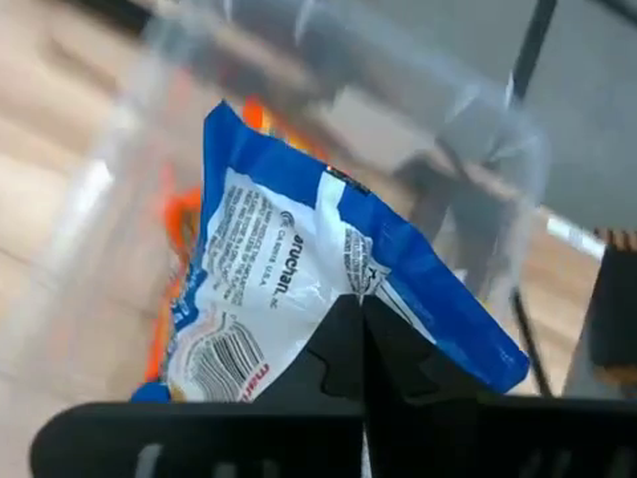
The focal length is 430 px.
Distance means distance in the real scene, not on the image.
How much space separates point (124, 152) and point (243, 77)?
0.086 metres

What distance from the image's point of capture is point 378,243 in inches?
4.84

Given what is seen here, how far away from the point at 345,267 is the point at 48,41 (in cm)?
23.9

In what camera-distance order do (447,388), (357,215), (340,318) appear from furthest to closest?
(357,215)
(340,318)
(447,388)

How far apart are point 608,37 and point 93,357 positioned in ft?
5.449

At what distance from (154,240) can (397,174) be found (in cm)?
15.8

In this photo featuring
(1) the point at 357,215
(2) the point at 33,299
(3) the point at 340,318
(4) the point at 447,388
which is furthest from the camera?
(2) the point at 33,299

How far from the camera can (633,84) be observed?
4.439 ft

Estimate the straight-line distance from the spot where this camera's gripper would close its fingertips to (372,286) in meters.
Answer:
0.016

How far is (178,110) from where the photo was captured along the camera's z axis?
0.857 ft

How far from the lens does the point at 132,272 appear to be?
0.250 m

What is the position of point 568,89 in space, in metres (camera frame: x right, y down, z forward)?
(0.738, -0.441, 1.277)

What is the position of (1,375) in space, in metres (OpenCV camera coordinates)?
(-0.169, 0.073, 0.225)

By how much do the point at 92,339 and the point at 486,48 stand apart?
4.233 ft

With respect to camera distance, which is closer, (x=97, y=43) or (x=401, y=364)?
(x=401, y=364)

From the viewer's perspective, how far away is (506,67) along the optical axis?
4.036ft

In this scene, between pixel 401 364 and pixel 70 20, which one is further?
pixel 70 20

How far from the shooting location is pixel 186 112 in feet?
0.860

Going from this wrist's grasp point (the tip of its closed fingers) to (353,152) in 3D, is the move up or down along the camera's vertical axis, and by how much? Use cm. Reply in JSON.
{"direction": "up", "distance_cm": 7.6}

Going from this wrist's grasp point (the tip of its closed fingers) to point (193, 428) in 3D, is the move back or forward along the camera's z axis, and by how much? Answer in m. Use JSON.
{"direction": "back", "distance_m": 0.075}

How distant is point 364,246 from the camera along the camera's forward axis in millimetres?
123

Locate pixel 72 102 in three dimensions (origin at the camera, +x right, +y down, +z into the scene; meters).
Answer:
(-0.143, -0.079, 0.247)

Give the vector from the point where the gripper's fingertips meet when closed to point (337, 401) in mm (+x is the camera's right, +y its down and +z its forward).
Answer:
(-7, 3, -50)

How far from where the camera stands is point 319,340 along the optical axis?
0.260 feet

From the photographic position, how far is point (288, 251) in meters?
0.127

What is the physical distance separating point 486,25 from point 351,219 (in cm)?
133.6

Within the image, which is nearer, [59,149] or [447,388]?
[447,388]
